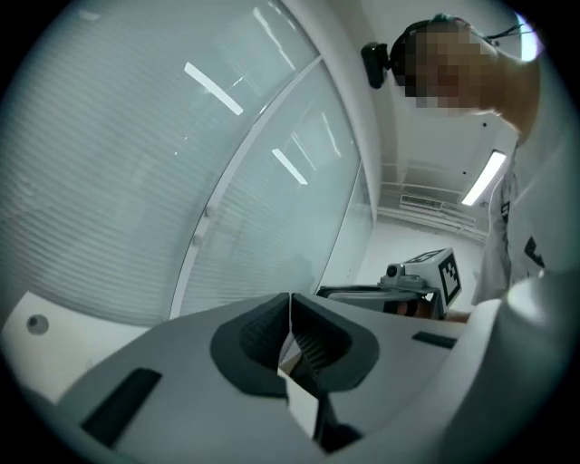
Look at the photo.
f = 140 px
[request] how far away is pixel <242, 243> from the camera in this shot
Round it.
[reply] 50 centimeters.
[request] So which is further, pixel <377, 203> or pixel <318, 218>?
[reply] Pixel <377, 203>.
[request] From where this photo was taken, how far away is pixel <295, 256>? Round it.
[reply] 80 centimeters.
[request] Going by depth from the camera, is pixel <388, 221> the nearer one relative to pixel <191, 236>?
[reply] No.
